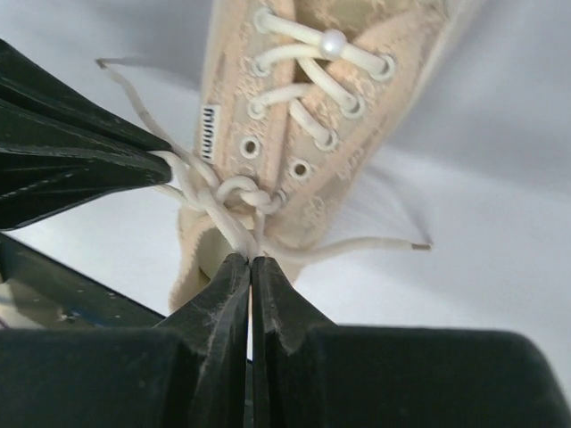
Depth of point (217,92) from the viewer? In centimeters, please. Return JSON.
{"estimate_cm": 15.3}
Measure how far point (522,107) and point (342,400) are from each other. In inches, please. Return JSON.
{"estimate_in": 7.1}
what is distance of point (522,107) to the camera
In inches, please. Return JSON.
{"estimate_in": 6.8}
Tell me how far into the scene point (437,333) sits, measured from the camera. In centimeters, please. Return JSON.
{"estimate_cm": 3.4}
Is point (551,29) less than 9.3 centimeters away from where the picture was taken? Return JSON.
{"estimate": false}
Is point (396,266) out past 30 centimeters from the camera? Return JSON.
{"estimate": false}
